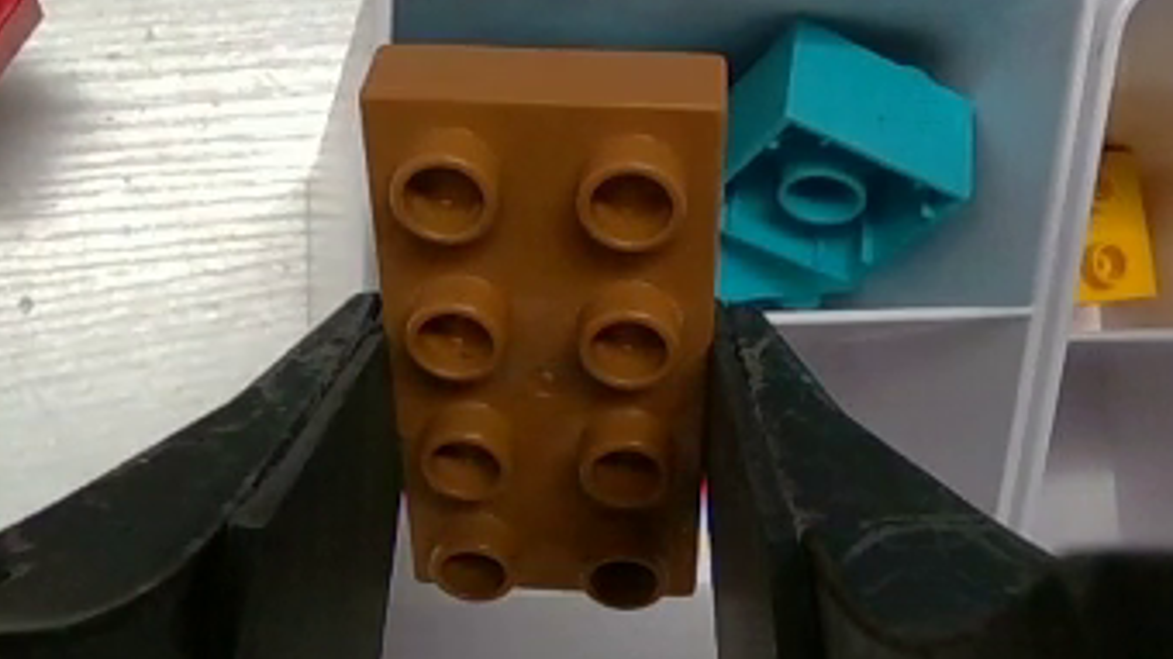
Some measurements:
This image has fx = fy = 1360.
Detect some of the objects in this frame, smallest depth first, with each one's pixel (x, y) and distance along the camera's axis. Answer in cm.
- teal toy brick: [840, 156], 20.3 cm
- yellow toy brick: [1116, 263], 28.3 cm

